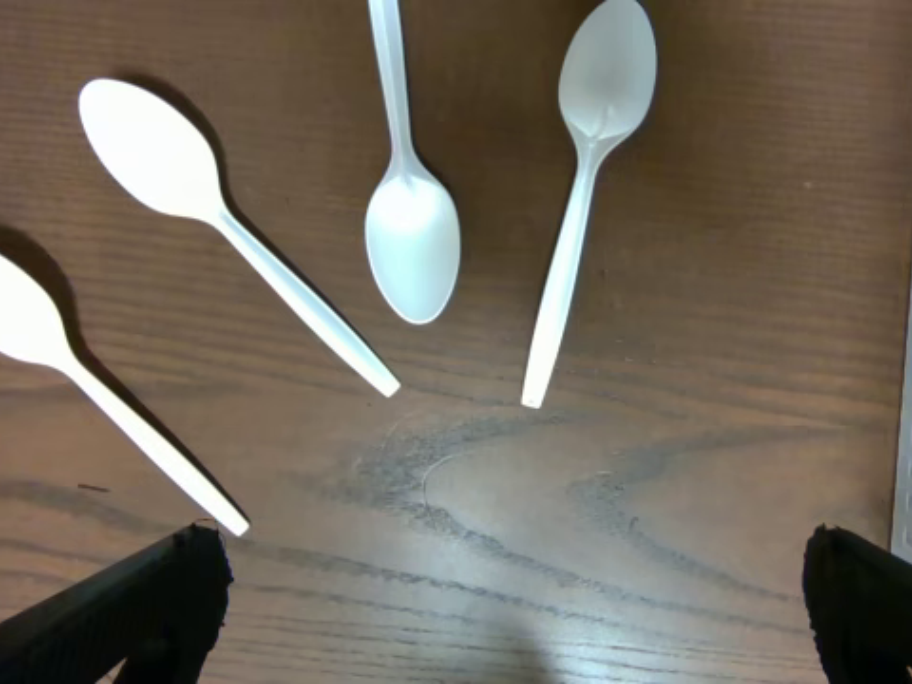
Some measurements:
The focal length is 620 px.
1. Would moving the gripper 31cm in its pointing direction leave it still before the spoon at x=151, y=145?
No
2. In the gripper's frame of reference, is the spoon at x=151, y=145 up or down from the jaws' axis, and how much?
3.5cm up
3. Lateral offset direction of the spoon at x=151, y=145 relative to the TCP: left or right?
left
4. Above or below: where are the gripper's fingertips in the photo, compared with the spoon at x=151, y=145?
Below
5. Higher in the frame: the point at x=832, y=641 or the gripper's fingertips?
The gripper's fingertips
